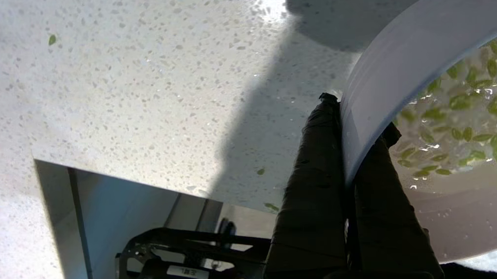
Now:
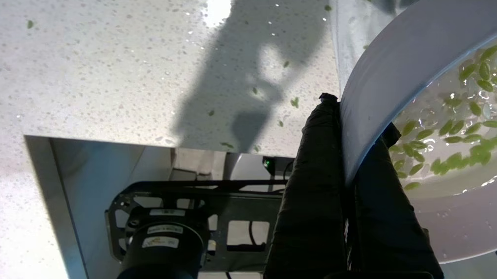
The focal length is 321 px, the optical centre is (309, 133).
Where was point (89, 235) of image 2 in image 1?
[100, 246]
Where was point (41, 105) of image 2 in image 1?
[57, 131]
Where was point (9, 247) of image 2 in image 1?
[9, 262]
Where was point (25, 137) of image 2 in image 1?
[35, 161]
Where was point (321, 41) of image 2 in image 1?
hidden
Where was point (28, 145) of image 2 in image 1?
[38, 171]
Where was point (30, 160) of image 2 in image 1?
[39, 185]
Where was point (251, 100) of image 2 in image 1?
hidden
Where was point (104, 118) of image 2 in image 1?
[129, 157]
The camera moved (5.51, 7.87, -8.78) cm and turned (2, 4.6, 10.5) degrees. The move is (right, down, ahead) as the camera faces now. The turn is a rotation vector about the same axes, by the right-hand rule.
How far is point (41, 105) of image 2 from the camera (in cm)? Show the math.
In image 1: (57, 131)
Lens distortion: small
Without the rotation = (57, 131) rotated by (-2, -4.6, -10.5) degrees = (17, 194)
Shift in y = 194 − 105 = 89 px
Pixels from centre = 194 − 133 = 61 px
Depth = (focal length × move down − pixels from centre × move ahead) ÷ shift = (321 × 7.87 − 61 × (-8.78)) ÷ 89 = (2526.27 − (-535.58)) ÷ 89 = 3061.85 ÷ 89 = 34.4 cm
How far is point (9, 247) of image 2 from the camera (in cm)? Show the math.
In image 1: (9, 262)
Lens distortion: small
Without the rotation = (9, 262) rotated by (-2, -4.6, -10.5) degrees = (-16, 347)
Shift in y = 347 − 247 = 100 px
Pixels from centre = 347 − 133 = 214 px
Depth = (focal length × move down − pixels from centre × move ahead) ÷ shift = (321 × 7.87 − 214 × (-8.78)) ÷ 100 = (2526.27 − (-1878.92)) ÷ 100 = 4405.19 ÷ 100 = 44.1 cm
